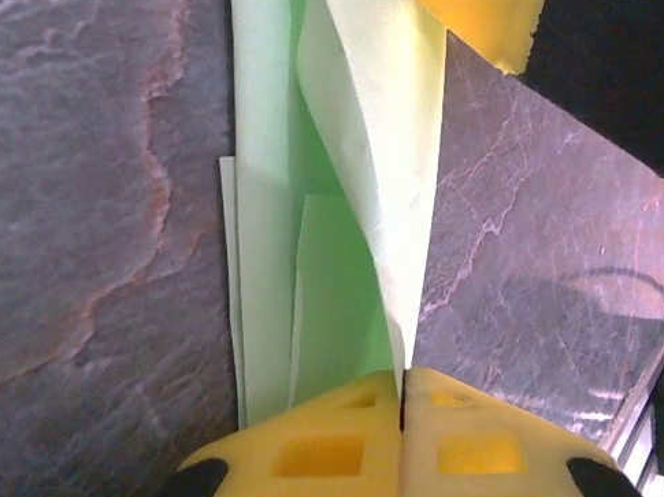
> Does the ray from the fingers go within 0.8 inches of the green paper at <341, 145>? Answer yes or no.
no
> would 0.3 inches of forward travel leave the gripper short of the green paper at <341, 145>
Answer yes or no.
yes
